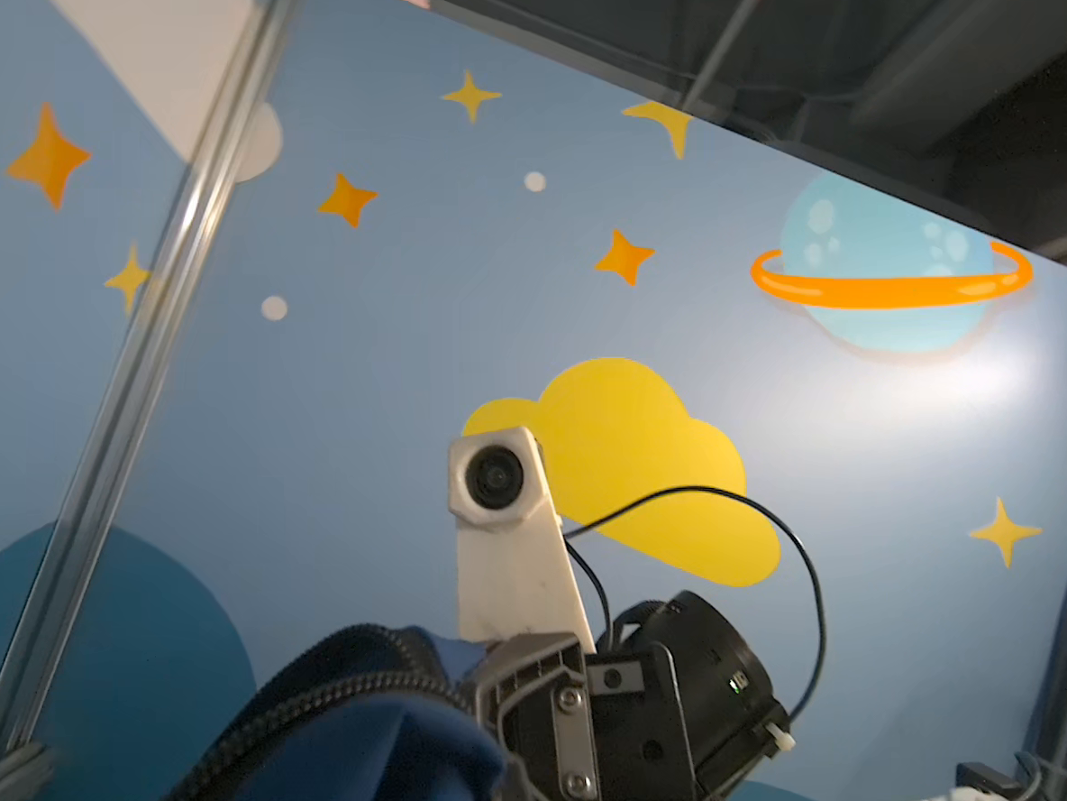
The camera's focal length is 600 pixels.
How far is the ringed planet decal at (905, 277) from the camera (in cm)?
65.4
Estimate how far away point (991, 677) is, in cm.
64.7
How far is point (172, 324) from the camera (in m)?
0.632
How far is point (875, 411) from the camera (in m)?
0.651
